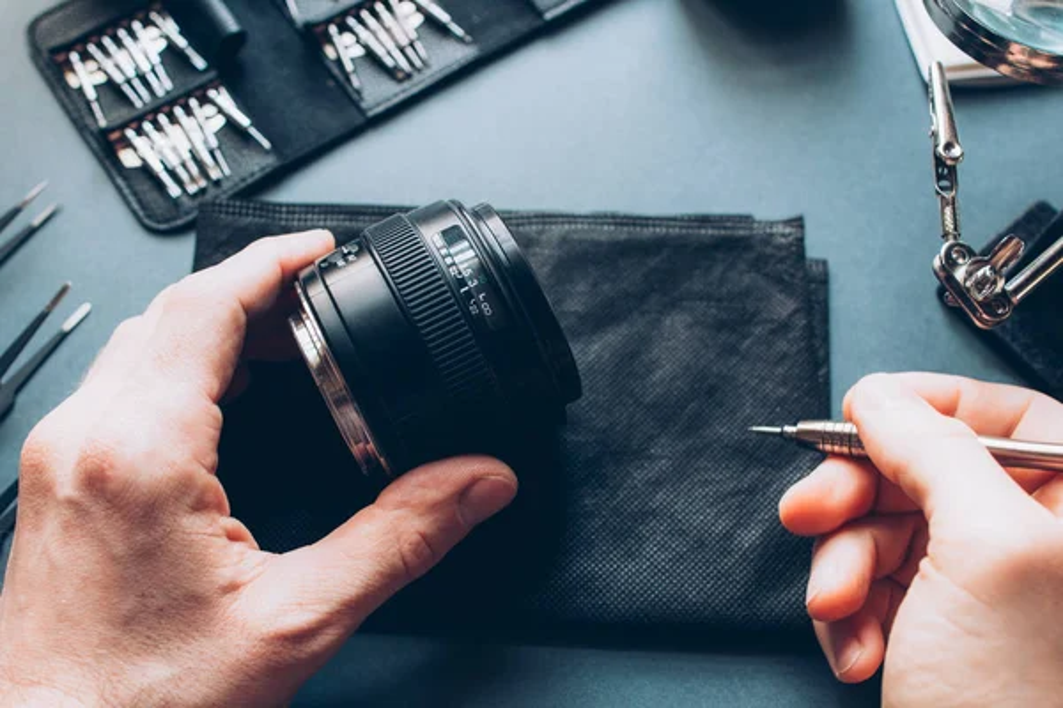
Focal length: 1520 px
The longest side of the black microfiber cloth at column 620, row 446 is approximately 22 cm.
